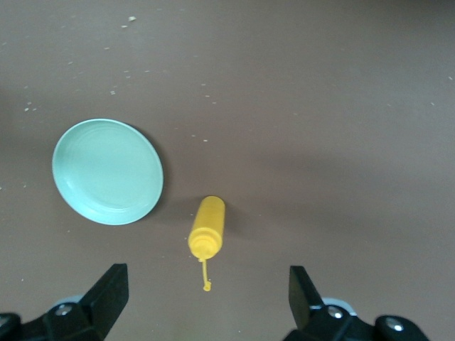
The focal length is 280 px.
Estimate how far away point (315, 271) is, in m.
0.559
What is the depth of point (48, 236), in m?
0.557
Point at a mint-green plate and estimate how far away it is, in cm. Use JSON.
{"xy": [107, 171], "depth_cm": 50.9}
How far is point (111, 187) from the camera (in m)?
0.517
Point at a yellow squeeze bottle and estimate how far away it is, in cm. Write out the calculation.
Pixel: (207, 227)
Edges: (188, 237), (221, 246)
Size in pixels = √((221 − 188)² + (246 − 237)²) = 34 px
Physical size ≈ 4.8 cm
Distance from the camera = focal length × physical size / size in pixels = 280 × 4.8 / 34 = 39.5 cm
